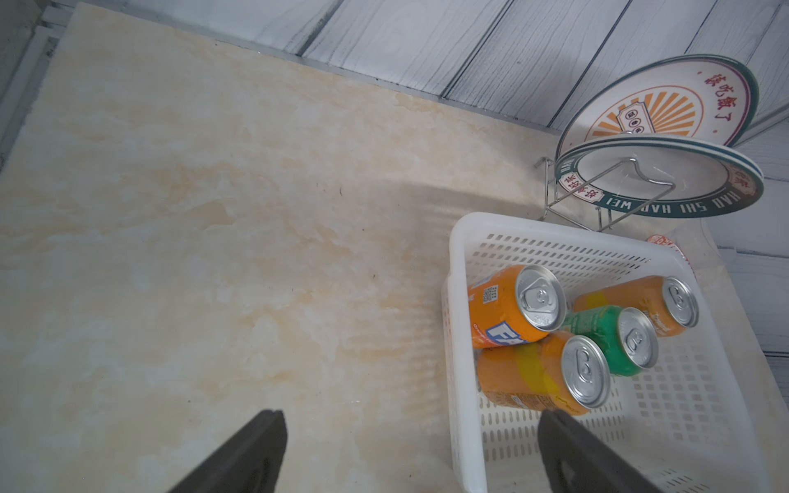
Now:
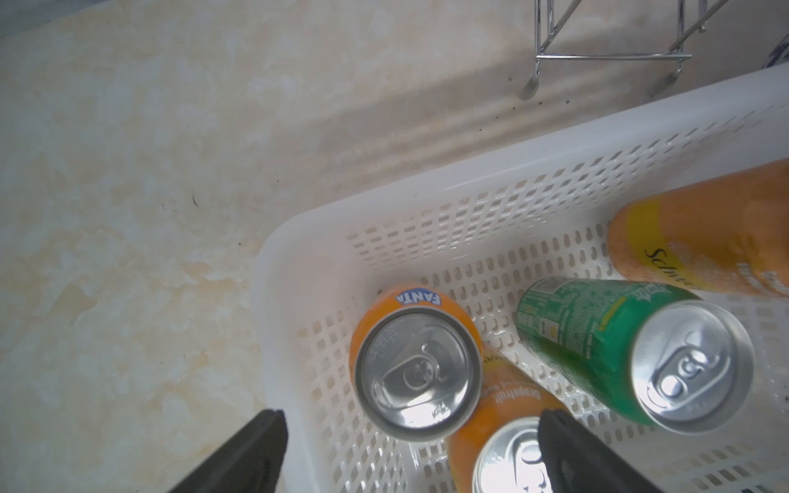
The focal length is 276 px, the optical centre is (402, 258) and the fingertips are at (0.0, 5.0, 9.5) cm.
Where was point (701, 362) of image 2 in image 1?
[641, 337]
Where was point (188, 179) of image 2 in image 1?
[340, 177]
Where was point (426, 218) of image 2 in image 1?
[520, 244]
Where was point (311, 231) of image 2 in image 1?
[480, 221]
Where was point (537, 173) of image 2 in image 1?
[569, 243]
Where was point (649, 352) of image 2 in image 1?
[622, 327]
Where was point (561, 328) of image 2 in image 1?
[573, 325]
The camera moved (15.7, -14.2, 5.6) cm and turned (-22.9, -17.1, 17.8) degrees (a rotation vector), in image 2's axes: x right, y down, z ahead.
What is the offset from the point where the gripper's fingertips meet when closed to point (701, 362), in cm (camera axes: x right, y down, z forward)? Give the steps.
Match in image 1: (641, 337)
Lens distortion: small
Corrected for the turn = (641, 337) rotated by (22.9, 17.1, -17.8) degrees = (854, 105)
Parallax in y = 105 - 362 = -257 px
Pixels from centre = 105 - 258 = -153 px
Depth = (focal length × move down - pixels from centre × move ahead) / parallax = (276 × (-14.2) - (-153) × 5.6) / (-257) = (-3919.2 - (-856.8)) / (-257) = -3062.4 / (-257) = 11.9 cm
Right of the camera ≈ 12.9 cm
Down from the camera ≈ 4.2 cm
Offset = (right, down, depth) - fingertips = (12.9, 4.2, 11.9) - (0.0, 5.0, 9.5) = (12.9, -0.8, 2.4) cm
If I closed now, would that point be between the fingertips? no
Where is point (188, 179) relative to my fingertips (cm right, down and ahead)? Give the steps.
Match in image 1: (340, 177)
Lens distortion: small
Corrected for the turn = (340, 177) rotated by (22.9, 17.1, -17.8) degrees = (374, 57)
Parallax in x = 374 - 188 = 186 px
Pixels from centre = 374 - 402 = -28 px
Depth = (focal length × move right - pixels from centre × move ahead) / parallax = (276 × 15.7 - (-28) × 5.6) / 186 = (4333.2 - (-156.8)) / 186 = 4490 / 186 = 24.1 cm
Right of the camera ≈ -18.8 cm
Down from the camera ≈ -6.5 cm
Offset = (right, down, depth) - fingertips = (-18.8, -6.5, 24.1) - (0.0, 5.0, 9.5) = (-18.8, -11.5, 14.6) cm
If I closed now, would that point be between the fingertips? no
